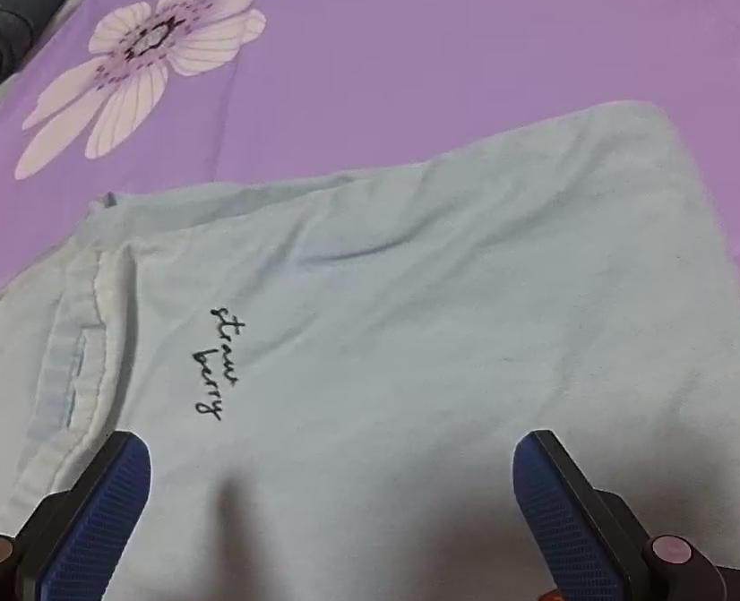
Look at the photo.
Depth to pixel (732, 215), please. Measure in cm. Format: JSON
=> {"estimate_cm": 15.4}
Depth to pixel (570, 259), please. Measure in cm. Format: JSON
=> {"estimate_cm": 15.1}
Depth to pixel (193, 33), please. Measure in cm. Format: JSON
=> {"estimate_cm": 34.1}
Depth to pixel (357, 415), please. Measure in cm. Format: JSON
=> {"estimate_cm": 15.8}
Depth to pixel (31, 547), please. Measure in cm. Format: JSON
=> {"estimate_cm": 6.8}
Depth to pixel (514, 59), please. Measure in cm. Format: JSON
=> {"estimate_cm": 22.5}
